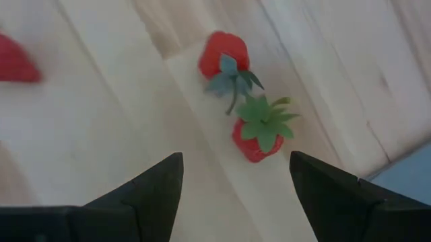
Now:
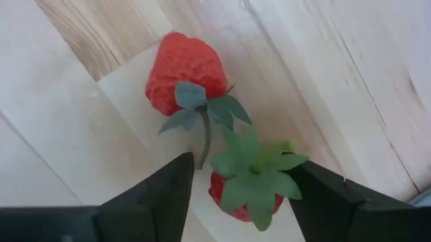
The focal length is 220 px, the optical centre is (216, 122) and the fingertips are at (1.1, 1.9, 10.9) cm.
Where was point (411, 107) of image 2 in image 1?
[384, 96]
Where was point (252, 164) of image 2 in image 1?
[262, 118]
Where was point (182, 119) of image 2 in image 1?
[219, 84]
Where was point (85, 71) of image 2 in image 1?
[157, 53]
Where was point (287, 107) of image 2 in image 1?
[290, 89]
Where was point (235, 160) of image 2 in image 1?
[251, 112]
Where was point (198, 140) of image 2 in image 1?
[227, 102]
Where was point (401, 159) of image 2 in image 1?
[376, 136]
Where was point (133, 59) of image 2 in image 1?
[188, 48]
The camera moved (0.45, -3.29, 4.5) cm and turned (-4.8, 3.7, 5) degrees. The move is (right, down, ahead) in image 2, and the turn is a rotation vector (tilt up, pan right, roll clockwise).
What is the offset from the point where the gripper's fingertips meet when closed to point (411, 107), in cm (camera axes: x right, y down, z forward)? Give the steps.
In image 1: (384, 96)
Lens distortion: small
With the camera's turn undone = (384, 96) rotated by (4.8, -3.7, -5) degrees = (361, 65)
Disparity in x = 361 − 411 = -50 px
Pixels from centre = 361 − 216 = 145 px
Depth = (focal length × move right − pixels from centre × move ahead) ÷ disparity = (220 × 0.45 − 145 × 4.5) ÷ (-50) = (99 − 652.5) ÷ (-50) = -553.5 ÷ (-50) = 11.1 cm
Right of the camera ≈ 10.0 cm
Down from the camera ≈ -0.7 cm
Offset = (right, down, depth) − fingertips = (10.0, -0.7, 11.1) − (1.1, 1.9, 10.9) = (8.9, -2.6, 0.2) cm
Between the fingers? no
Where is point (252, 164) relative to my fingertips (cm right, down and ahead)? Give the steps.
In image 1: (262, 118)
Lens distortion: small
With the camera's turn undone = (262, 118) rotated by (4.8, -3.7, -5) degrees = (246, 96)
Disparity in y = 96 − 164 = -68 px
Pixels from centre = 96 − 122 = -26 px
Depth = (focal length × move down − pixels from centre × move ahead) ÷ disparity = (220 × (-3.29) − (-26) × 4.5) ÷ (-68) = (-723.8 − (-117)) ÷ (-68) = -606.8 ÷ (-68) = 8.9 cm
Right of the camera = (x − centre x) × depth ÷ focal length = (252 − 216) × 8.9 ÷ 220 = 1.5 cm
Down from the camera = (y − centre y) × depth ÷ focal length = (164 − 122) × 8.9 ÷ 220 = 1.7 cm
Offset = (right, down, depth) − fingertips = (1.5, 1.7, 8.9) − (1.1, 1.9, 10.9) = (0.4, -0.2, -2.0) cm
Between the fingers? yes
